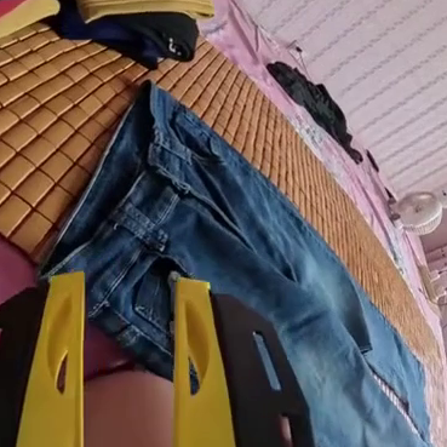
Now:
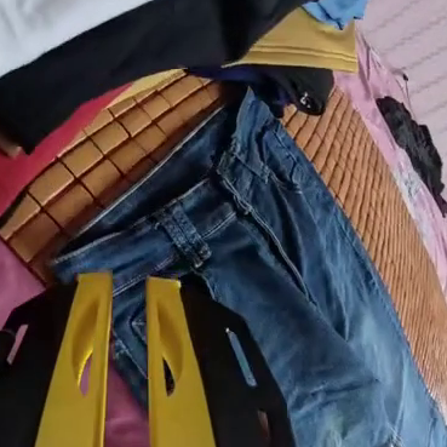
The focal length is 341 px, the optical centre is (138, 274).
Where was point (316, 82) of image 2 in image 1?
[179, 29]
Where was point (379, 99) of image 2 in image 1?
[269, 64]
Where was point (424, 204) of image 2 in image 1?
[332, 150]
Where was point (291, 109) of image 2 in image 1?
[167, 63]
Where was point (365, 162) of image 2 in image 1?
[255, 109]
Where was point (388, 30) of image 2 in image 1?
[274, 9]
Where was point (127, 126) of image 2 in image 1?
[6, 74]
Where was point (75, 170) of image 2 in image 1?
out of view
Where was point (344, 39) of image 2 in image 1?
out of view
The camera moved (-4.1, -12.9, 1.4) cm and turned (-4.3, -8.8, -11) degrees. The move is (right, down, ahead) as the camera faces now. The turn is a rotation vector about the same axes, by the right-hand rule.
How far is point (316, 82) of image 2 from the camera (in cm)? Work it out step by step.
In image 1: (179, 29)
Lens distortion: too large to triangulate
Depth by eye ≈ 39.0 cm
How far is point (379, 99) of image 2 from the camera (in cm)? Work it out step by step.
In image 1: (269, 64)
Lens distortion: too large to triangulate
Depth by eye ≈ 89.4 cm
